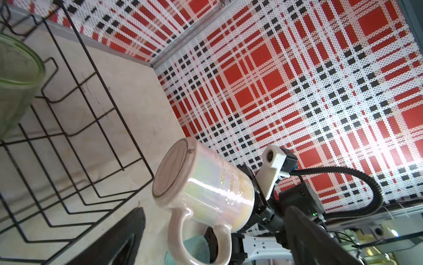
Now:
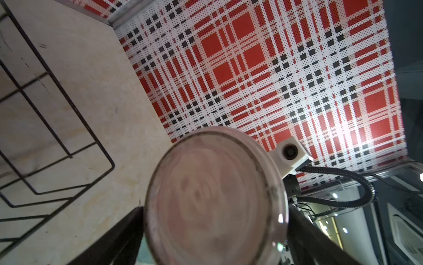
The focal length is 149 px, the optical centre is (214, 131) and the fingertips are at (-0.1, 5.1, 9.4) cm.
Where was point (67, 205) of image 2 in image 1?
[122, 204]
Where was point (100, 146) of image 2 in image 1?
[144, 161]
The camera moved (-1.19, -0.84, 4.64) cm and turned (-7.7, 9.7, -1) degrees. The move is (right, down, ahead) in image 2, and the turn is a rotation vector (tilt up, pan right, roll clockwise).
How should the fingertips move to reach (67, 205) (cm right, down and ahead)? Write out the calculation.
In image 1: (122, 204)
Lens distortion: small
Without the rotation = (122, 204) rotated by (7.7, -9.7, 1) degrees = (88, 186)
Shift in x = 88 - 67 = 21 px
Pixels from centre = 88 - 214 = -126 px
Depth = (focal length × move right - pixels from centre × move ahead) / shift = (149 × (-1.19) - (-126) × 4.64) / 21 = (-177.31 - (-584.64)) / 21 = 407.33 / 21 = 19.4 cm
Right of the camera ≈ -19.3 cm
Down from the camera ≈ 9.0 cm
From the fingertips = (right, down, depth) - fingertips = (-19.3, 9.0, 19.4) - (-0.1, 5.1, 9.4) = (-19.2, 3.9, 10.0) cm
Between the fingers? no
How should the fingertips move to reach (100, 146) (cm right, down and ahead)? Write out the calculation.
In image 1: (144, 161)
Lens distortion: small, but non-square pixels can throw off triangulation
Estimated depth ≈ 24.9 cm
Right of the camera = (x - centre x) × depth / focal length = (100 - 214) × 24.9 / 149 = -19.1 cm
Down from the camera = (y - centre y) × depth / focal length = (146 - 131) × 24.9 / 149 = 2.5 cm
From the fingertips = (right, down, depth) - fingertips = (-19.1, 2.5, 24.9) - (-0.1, 5.1, 9.4) = (-19.0, -2.6, 15.5) cm
Between the fingers? no
